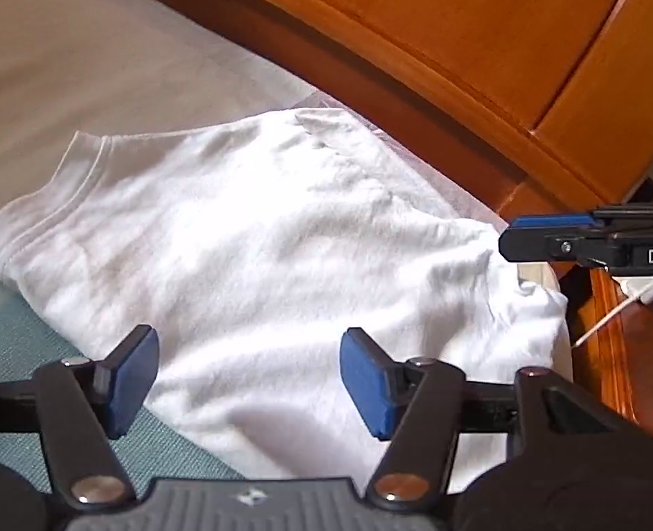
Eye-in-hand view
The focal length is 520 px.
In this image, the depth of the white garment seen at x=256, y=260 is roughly twenty-three centimetres.
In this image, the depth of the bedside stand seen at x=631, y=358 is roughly thirty-five centimetres.
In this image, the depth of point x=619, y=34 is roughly thirty-six centimetres.
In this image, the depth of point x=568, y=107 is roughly forty-one centimetres.
